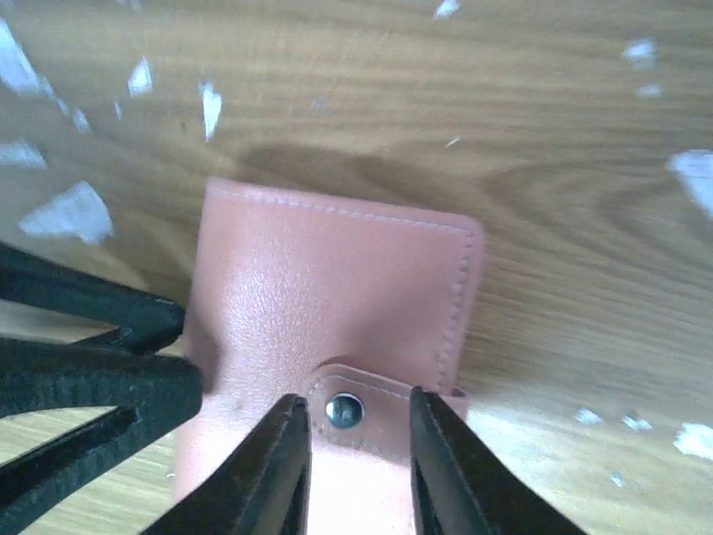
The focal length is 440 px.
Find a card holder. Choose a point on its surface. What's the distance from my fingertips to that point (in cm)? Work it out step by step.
Where the fingertips would meet: pixel (360, 419), depth ≈ 9.6 cm
Card holder: pixel (330, 300), depth ≈ 10.8 cm
Forward = object depth − fingertip depth = 10.8 − 9.6 = 1.2 cm
Right of the fingertips ≈ -0.7 cm
Down from the fingertips ≈ -2.5 cm
Total distance = √(forward² + right² + down²) = √(1.2² + (-0.7)² + (-2.5)²) = 2.9 cm
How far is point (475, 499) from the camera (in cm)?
5.6
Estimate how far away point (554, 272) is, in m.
0.12
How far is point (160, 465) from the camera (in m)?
0.15
